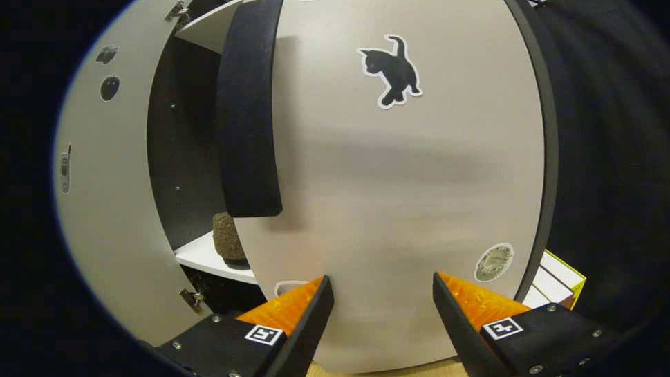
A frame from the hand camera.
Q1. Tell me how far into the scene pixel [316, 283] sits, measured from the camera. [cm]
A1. 15.0 centimetres

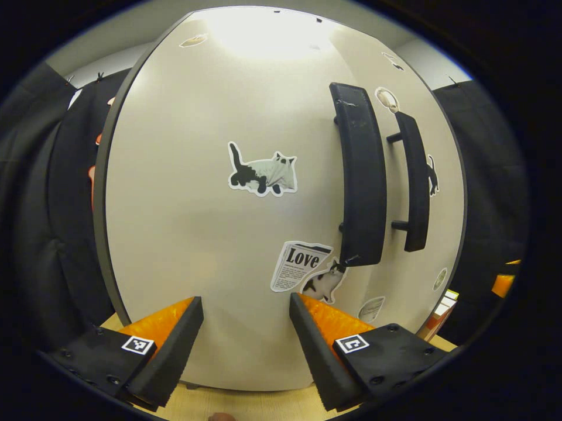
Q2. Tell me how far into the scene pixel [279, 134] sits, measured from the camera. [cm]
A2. 14.1 centimetres

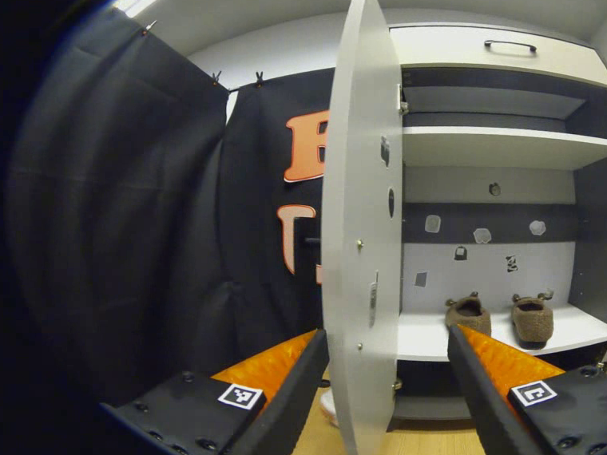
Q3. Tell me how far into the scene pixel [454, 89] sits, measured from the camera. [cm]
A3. 41.2 centimetres

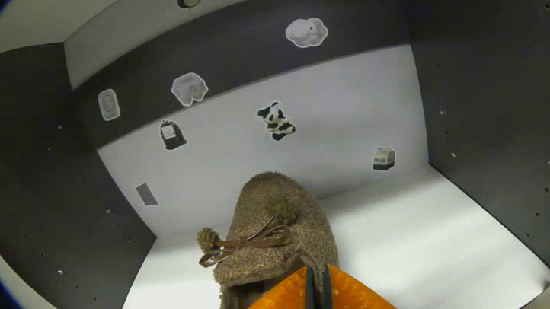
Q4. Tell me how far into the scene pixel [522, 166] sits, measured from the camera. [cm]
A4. 12.7 centimetres

